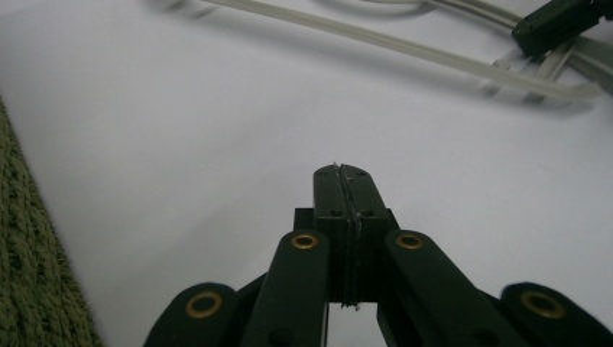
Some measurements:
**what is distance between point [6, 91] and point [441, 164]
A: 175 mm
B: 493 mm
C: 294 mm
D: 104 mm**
C

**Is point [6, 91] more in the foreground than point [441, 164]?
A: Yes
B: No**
B

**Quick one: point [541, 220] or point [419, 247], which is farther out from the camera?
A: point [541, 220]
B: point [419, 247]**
A

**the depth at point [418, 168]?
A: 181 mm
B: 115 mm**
A

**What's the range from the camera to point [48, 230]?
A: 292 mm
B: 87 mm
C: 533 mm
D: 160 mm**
D

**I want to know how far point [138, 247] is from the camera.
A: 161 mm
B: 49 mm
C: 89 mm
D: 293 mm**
A

